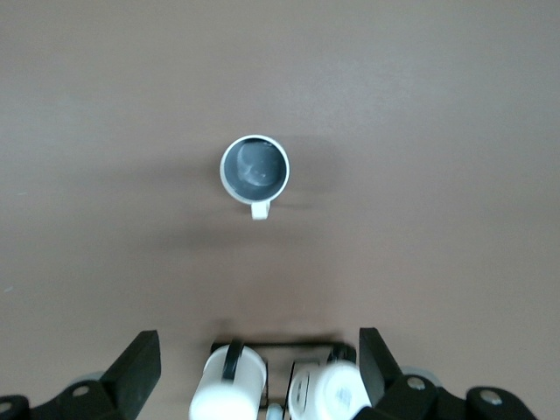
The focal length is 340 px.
Looking down the gripper's axis, the fingertips are behind the cup located at (230, 388) by 0.24 m.
To line the gripper up with the cup located at (230, 388), it needs to move 0.05 m left.
For the jaws to point directly at the cup located at (230, 388), the camera frame direction is down.
